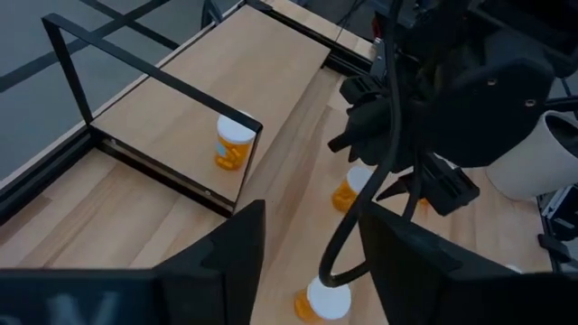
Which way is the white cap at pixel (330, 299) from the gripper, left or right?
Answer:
right
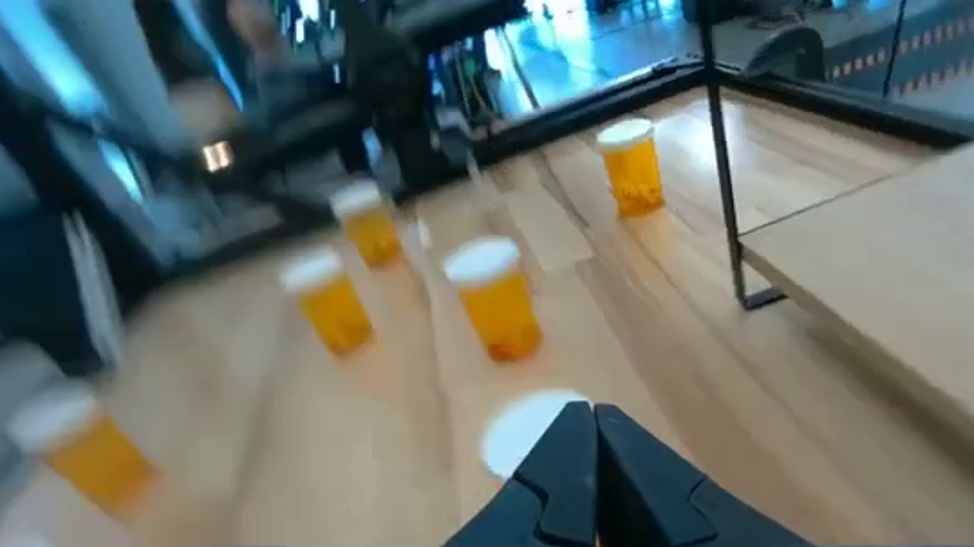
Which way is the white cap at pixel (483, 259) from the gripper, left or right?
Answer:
left
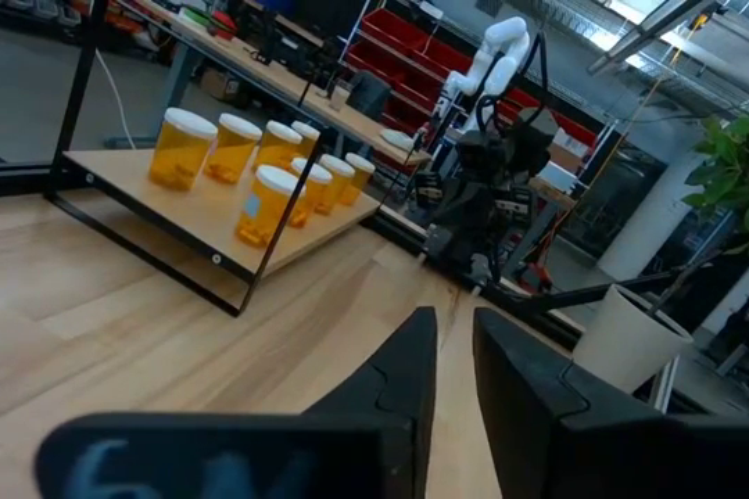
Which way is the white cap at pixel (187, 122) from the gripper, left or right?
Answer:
left
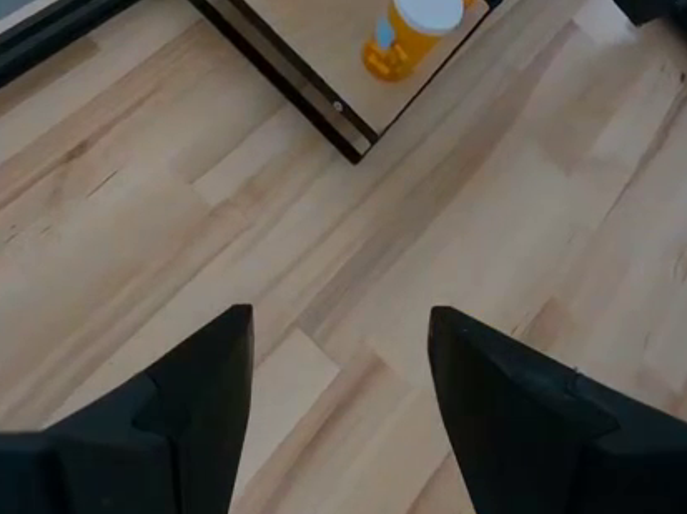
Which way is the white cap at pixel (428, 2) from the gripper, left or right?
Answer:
right
